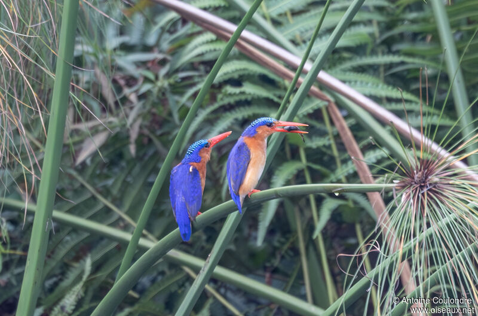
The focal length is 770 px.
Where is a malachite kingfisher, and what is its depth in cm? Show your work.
Position in the image: (190, 183)
Opposite edges: (181, 237), (204, 140)
Span in the image = sqrt((204 - 181)^2 + (237 - 140)^2) = 100 px
Real span ≈ 10.0 cm
Distance from the camera = focal length * real span / span in the image = 770 * 10.0 / 100 = 77.0 cm
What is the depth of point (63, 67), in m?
0.74
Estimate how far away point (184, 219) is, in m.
0.74
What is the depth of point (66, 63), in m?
0.73
